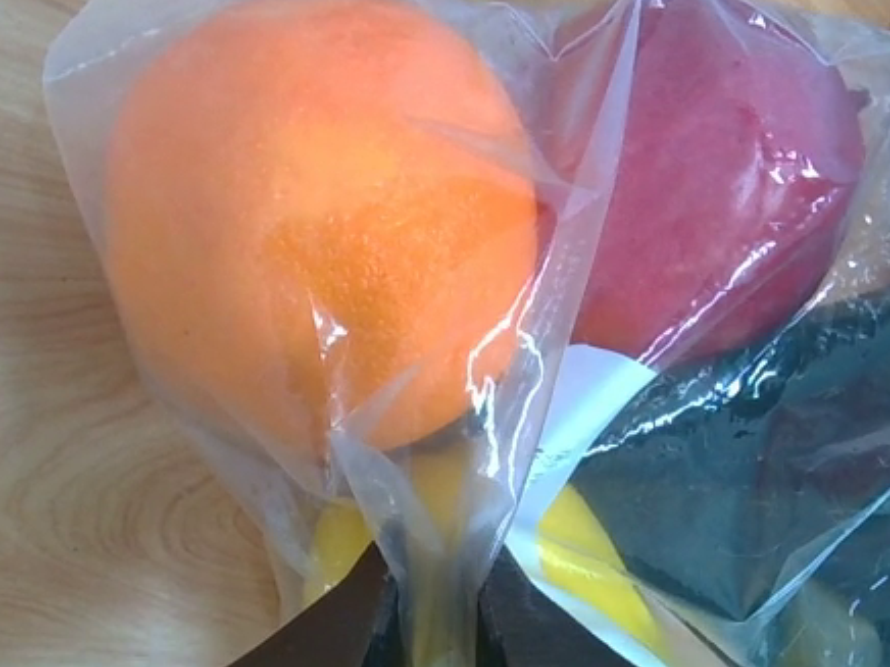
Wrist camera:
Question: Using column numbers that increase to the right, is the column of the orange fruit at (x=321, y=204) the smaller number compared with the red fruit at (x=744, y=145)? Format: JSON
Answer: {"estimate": "yes"}

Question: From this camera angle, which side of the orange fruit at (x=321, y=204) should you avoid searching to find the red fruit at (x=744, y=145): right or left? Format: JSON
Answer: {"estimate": "left"}

